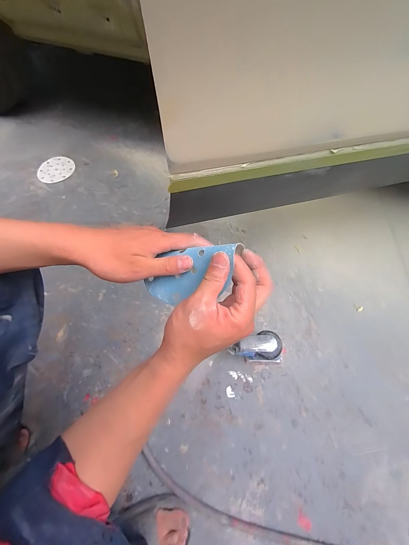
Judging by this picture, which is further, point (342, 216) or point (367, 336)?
point (342, 216)

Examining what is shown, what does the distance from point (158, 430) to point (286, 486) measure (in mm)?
306

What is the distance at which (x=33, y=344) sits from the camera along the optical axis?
1.163 ft

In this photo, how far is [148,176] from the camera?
96.7 cm

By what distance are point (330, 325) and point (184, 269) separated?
0.577m

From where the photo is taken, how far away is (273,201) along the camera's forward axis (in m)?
0.384

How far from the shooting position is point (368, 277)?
71.8 centimetres

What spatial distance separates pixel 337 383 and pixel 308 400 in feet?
0.294

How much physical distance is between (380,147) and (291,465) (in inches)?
25.06

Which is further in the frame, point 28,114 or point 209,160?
point 28,114

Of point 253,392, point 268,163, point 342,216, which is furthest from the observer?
point 342,216

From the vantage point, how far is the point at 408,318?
2.133 ft

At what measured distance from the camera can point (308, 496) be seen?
52.4 centimetres

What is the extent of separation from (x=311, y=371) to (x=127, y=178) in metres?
0.915

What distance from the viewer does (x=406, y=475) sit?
1.743 ft

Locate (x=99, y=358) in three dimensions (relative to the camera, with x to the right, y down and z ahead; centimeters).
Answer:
(-28.5, 23.4, 66.7)

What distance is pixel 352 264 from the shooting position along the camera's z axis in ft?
2.423

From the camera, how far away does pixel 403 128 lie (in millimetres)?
280

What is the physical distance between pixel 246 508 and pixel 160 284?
546 mm

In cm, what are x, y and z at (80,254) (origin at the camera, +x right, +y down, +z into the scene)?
(-13.3, -1.9, 26.3)

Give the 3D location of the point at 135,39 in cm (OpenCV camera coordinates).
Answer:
(-19.9, -67.2, 70.4)

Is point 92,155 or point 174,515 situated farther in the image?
point 92,155

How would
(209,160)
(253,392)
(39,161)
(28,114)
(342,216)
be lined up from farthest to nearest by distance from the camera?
(28,114), (39,161), (342,216), (253,392), (209,160)
